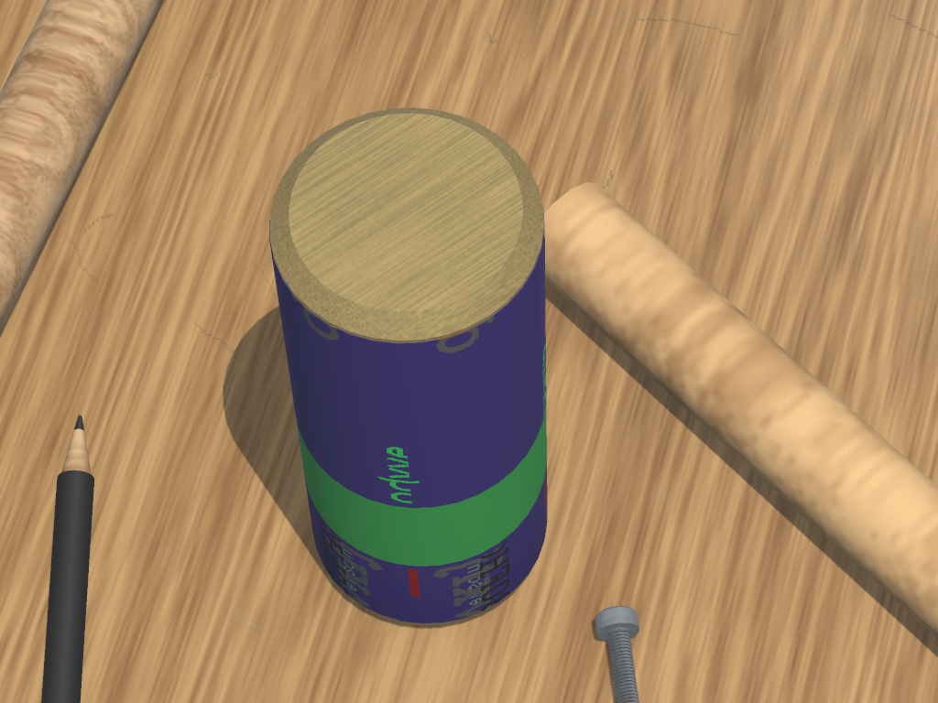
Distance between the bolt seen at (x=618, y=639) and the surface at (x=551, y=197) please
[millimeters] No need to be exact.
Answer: about 121 mm
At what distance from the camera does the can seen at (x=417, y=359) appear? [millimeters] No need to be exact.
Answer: about 618 mm
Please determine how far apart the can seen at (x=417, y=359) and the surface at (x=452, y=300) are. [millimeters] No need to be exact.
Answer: about 15 mm
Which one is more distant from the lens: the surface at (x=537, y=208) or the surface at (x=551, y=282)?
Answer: the surface at (x=551, y=282)
